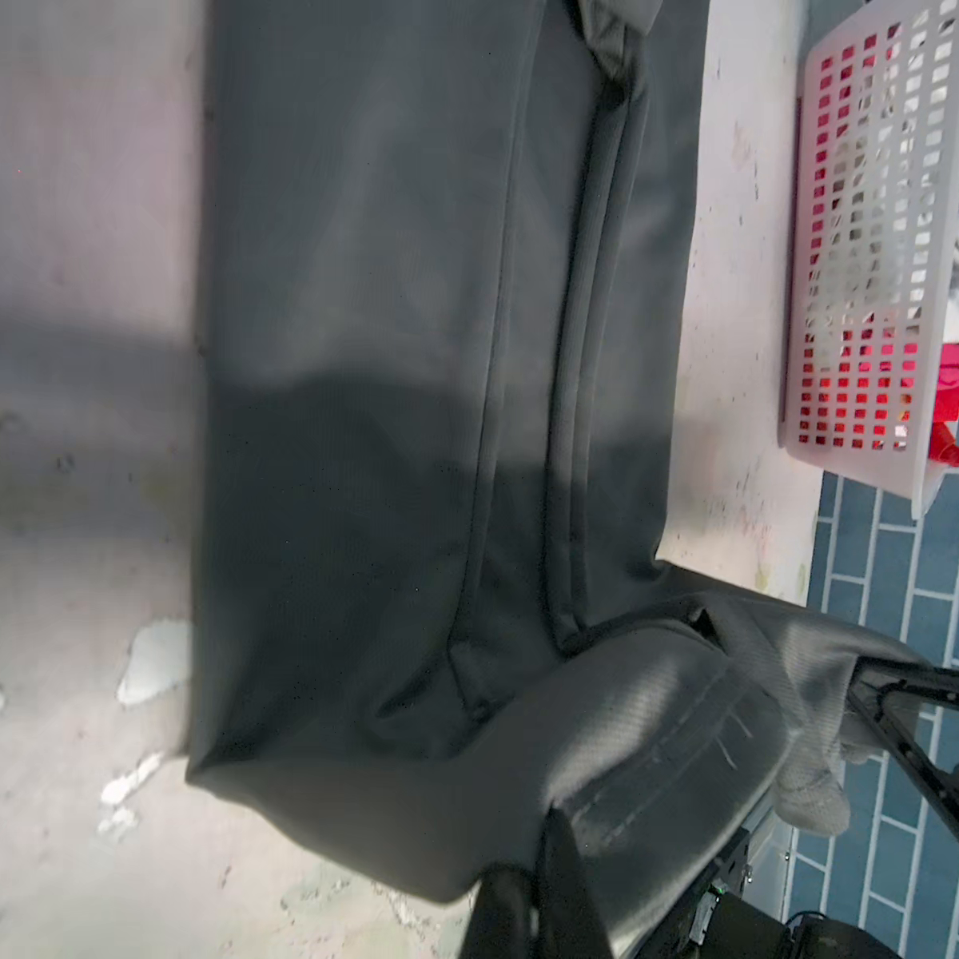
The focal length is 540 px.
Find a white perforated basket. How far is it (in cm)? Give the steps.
Location: (887, 77)
Edges: (795, 239), (951, 258)
Size in pixels = √((951 − 795)² + (258 − 239)²) = 157 px
Physical size ≈ 10.6 cm
Distance from the camera = focal length × physical size / size in pixels = 540 × 10.6 / 157 = 36.5 cm
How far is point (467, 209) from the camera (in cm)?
15.7
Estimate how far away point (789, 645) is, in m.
0.192
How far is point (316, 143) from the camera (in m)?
0.133
